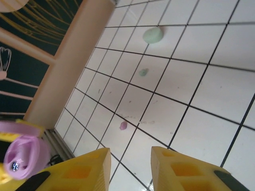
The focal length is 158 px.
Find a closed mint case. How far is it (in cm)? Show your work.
Location: (153, 35)
Edges: (143, 39), (163, 32)
Size in pixels = sqrt((163 - 143)^2 + (39 - 32)^2) = 21 px
Physical size: about 6.2 cm
Depth = focal length * physical size / size in pixels = 158 * 6.2 / 21 = 46.6 cm
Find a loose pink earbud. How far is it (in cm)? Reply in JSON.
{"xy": [123, 126], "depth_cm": 42.4}
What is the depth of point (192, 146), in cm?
30.6
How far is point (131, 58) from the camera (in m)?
0.512
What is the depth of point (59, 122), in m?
0.683
